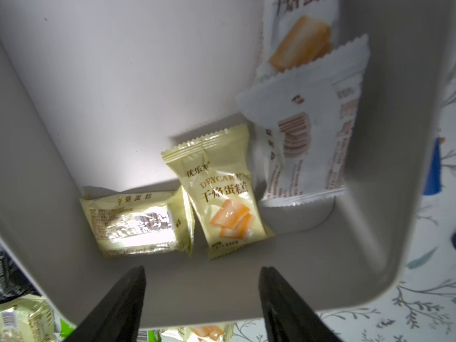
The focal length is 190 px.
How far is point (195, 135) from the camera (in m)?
0.12
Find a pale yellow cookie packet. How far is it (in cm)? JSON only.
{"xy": [207, 162], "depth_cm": 11.6}
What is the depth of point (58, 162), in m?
0.14
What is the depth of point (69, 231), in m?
0.14
